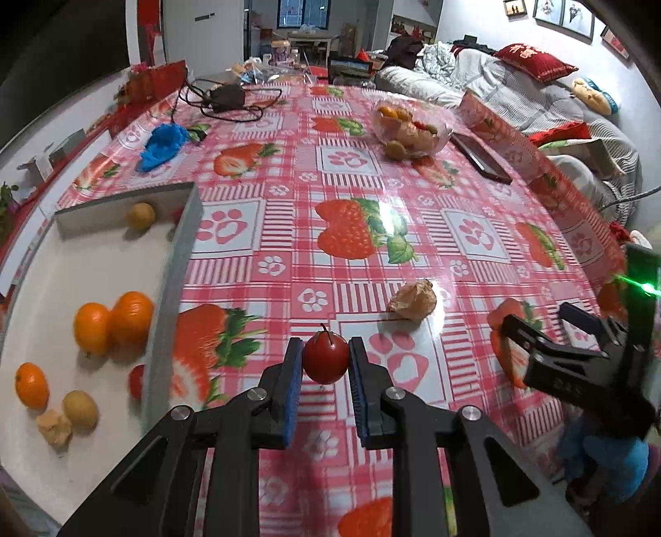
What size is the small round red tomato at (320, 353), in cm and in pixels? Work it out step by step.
Physical size ≈ 2.3 cm
Endpoints: (306, 343), (345, 372)
Size in pixels = sqrt((345 - 306)^2 + (372 - 343)^2) = 49 px
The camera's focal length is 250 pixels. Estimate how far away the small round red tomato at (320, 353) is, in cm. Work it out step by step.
Depth = focal length * physical size / size in pixels = 250 * 2.3 / 49 = 11.7 cm
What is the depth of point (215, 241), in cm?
19.6
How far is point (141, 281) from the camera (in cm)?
16.4
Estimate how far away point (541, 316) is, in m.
0.181
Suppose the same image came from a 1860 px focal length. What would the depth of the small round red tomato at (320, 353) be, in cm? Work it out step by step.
Depth = focal length * physical size / size in pixels = 1860 * 2.3 / 49 = 87.3 cm
